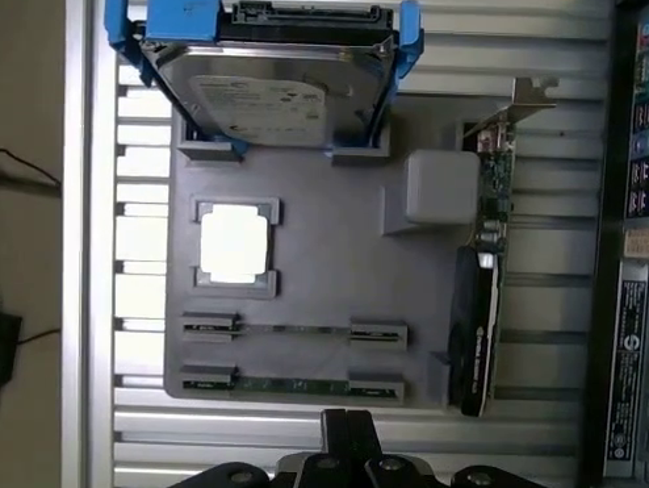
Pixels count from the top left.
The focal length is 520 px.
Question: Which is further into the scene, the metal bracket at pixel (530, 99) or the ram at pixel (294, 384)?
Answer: ram

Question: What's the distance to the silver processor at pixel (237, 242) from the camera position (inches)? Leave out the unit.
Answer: 13.0

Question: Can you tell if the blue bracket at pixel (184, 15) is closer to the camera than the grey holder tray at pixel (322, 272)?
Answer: Yep

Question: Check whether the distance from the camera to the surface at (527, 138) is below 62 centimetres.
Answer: Yep

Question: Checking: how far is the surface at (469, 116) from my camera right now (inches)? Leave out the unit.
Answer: 13.8

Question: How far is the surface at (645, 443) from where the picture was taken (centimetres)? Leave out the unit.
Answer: 32.7

